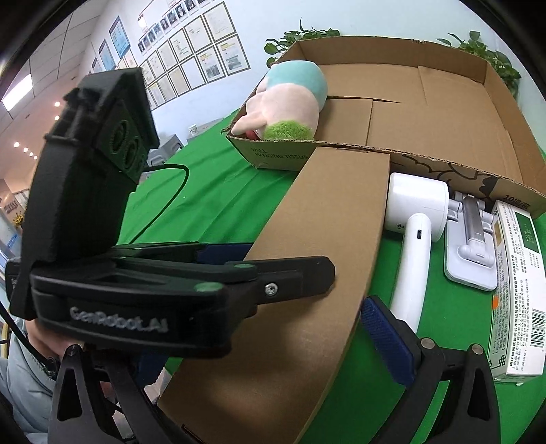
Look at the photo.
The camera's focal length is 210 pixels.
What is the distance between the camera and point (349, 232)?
Estimated at 128 mm.
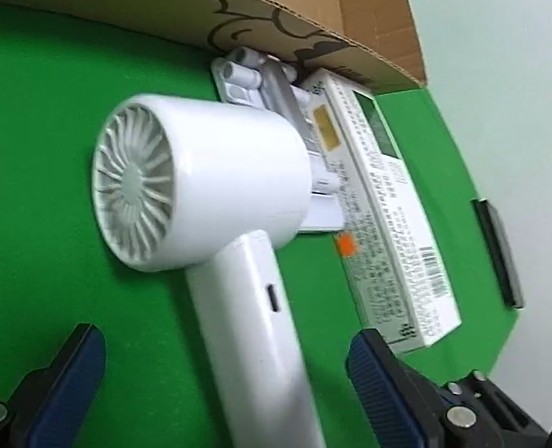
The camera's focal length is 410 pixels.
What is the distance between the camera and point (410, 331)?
Estimated at 220 mm.
